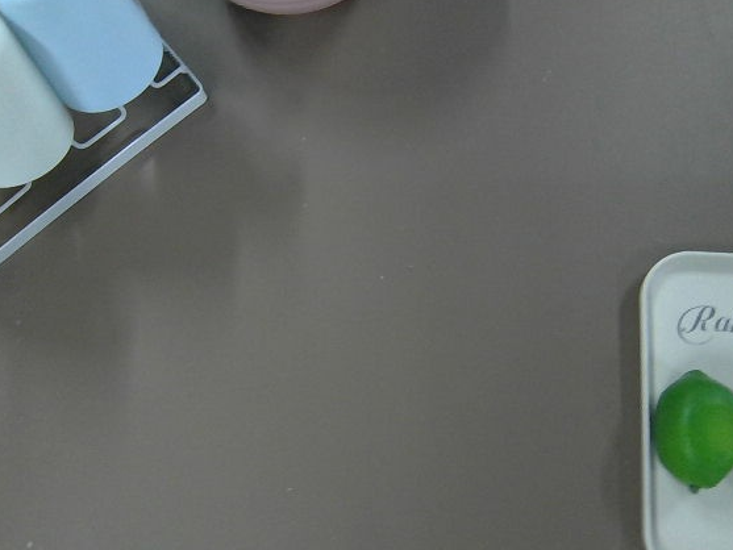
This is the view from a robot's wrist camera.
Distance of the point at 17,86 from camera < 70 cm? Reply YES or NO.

YES

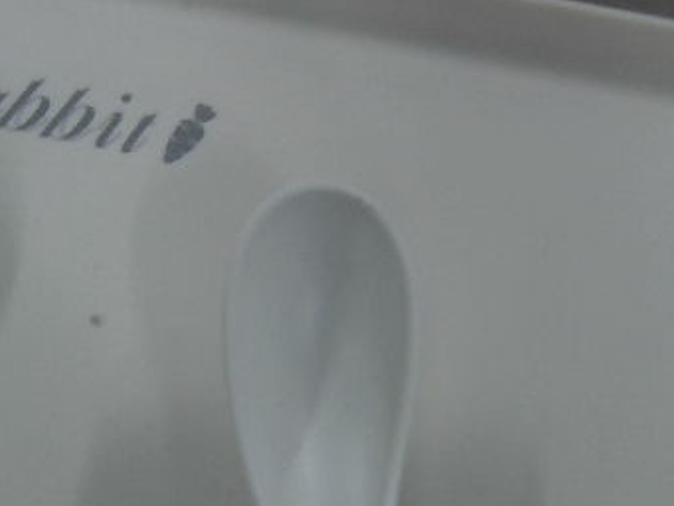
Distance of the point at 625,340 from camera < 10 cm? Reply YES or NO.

NO

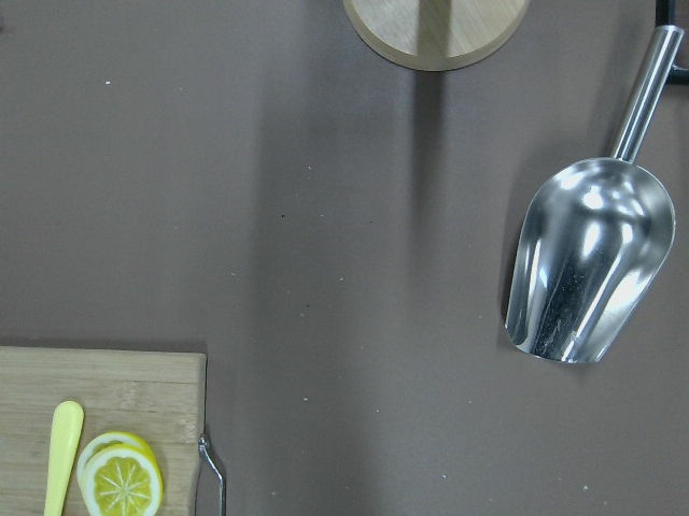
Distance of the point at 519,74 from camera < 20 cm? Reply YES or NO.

NO

